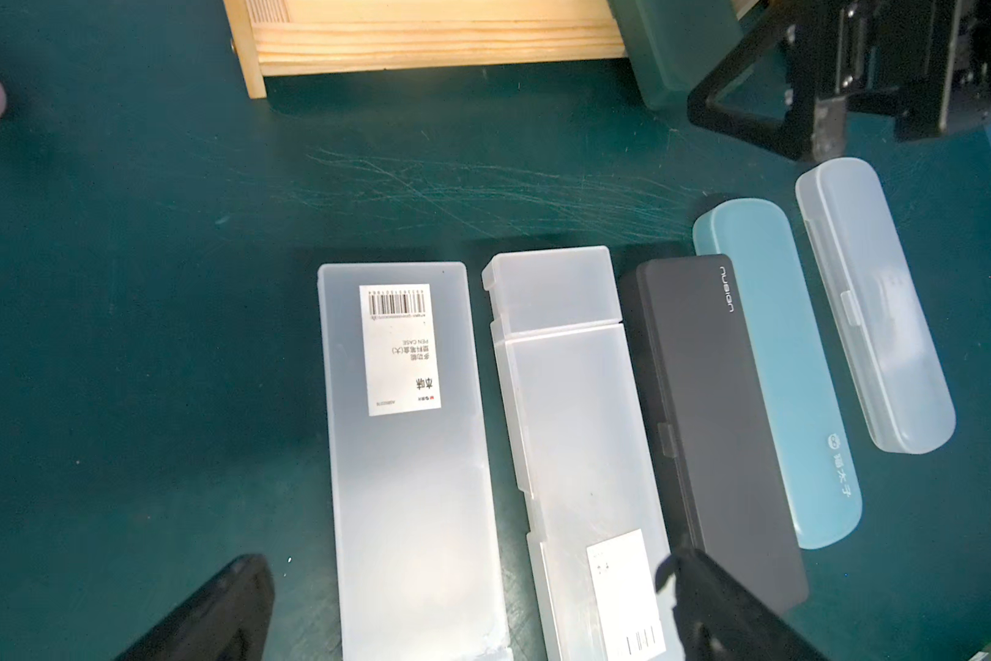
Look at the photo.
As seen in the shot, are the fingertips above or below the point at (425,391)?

below

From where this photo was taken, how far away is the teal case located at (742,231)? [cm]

27.4 centimetres

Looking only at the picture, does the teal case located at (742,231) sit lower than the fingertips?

no

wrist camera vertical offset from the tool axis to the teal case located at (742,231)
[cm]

up by 1.0 centimetres

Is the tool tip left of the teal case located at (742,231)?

yes

